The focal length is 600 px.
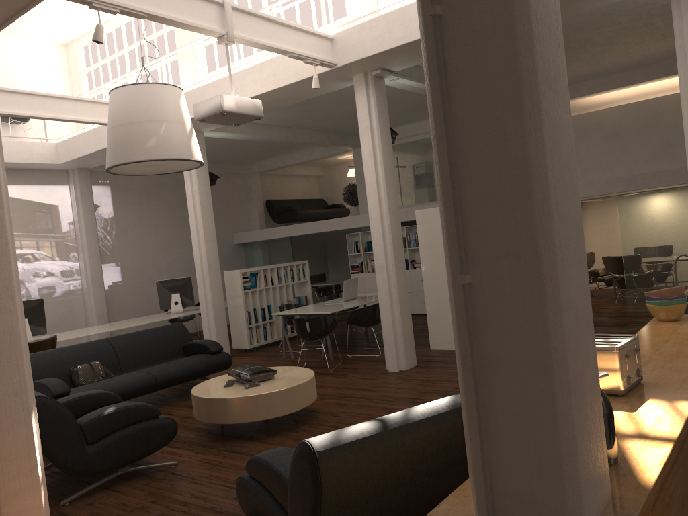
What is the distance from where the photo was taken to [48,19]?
14303 mm

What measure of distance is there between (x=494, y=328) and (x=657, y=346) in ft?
10.4

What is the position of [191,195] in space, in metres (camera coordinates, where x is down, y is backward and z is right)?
(-1.34, -12.80, -3.28)

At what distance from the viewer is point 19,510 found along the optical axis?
5.05m

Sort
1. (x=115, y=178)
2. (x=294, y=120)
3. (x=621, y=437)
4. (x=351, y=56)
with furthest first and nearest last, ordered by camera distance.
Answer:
(x=115, y=178), (x=294, y=120), (x=351, y=56), (x=621, y=437)

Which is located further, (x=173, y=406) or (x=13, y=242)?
(x=173, y=406)

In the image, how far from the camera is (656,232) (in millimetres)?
12739

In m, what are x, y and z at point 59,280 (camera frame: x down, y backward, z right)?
(0.58, -15.44, -7.38)

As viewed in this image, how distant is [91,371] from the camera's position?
9160mm

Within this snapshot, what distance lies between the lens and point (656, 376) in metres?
3.78

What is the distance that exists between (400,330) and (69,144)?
9578 millimetres

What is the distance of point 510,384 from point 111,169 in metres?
7.61

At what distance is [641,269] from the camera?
13.0 meters

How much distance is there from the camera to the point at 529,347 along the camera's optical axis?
6.61ft

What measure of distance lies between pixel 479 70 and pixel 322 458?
7.52 ft

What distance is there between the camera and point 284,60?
996 cm

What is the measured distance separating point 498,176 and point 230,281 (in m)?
12.0

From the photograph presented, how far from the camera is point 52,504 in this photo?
5.89 m

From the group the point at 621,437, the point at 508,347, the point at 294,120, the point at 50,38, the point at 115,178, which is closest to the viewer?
the point at 508,347

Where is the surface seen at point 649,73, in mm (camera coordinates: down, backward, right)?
(-4021, -12991, 6658)

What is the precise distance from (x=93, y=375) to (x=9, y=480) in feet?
14.1

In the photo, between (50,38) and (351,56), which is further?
(50,38)

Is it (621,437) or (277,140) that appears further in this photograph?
(277,140)
